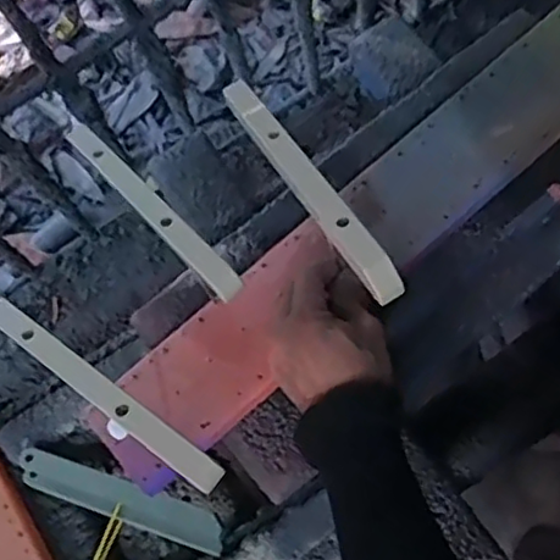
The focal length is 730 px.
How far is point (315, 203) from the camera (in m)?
0.42
